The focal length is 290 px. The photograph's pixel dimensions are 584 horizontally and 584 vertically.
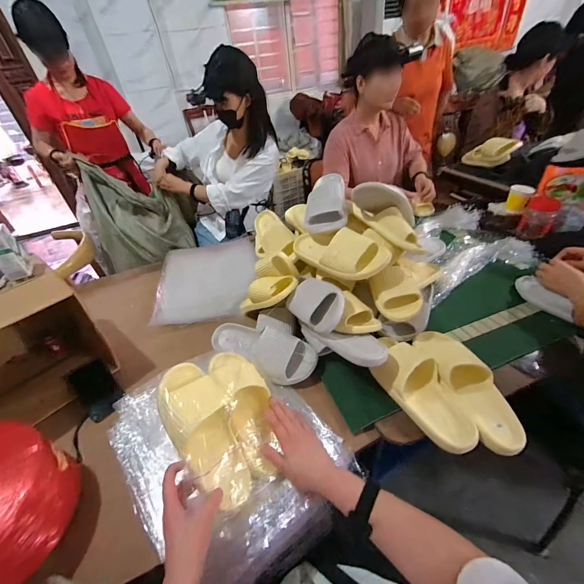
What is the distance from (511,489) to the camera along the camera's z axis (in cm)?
95.3

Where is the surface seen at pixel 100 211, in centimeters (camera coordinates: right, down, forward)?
(-91.5, -38.3, 137.1)

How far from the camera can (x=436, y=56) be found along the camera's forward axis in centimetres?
159.3

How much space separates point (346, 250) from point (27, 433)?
2.260 feet

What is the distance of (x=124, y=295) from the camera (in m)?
1.098

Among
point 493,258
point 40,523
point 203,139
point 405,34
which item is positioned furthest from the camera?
point 405,34

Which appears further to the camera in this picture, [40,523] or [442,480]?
[442,480]

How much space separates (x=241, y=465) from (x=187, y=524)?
0.119 metres

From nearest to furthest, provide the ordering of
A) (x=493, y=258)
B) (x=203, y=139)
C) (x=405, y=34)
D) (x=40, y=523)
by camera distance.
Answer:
(x=40, y=523) → (x=493, y=258) → (x=203, y=139) → (x=405, y=34)

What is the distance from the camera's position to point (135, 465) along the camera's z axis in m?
0.538

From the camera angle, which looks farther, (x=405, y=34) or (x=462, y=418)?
(x=405, y=34)

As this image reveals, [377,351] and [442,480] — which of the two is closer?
[377,351]

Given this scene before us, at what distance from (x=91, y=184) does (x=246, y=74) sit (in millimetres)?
904

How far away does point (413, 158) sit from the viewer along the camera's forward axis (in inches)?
59.93

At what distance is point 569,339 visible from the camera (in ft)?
2.367

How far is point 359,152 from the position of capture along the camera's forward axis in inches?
56.40

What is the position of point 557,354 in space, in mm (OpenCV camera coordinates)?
(710, 167, 768)

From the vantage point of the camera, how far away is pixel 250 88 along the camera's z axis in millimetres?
1166

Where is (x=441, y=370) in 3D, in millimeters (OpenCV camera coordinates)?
(309, 163, 592)

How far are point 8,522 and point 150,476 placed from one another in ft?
0.607

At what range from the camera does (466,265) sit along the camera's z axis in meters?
0.954

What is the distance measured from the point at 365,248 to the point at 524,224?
2.917 ft

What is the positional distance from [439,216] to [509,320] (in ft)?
2.246
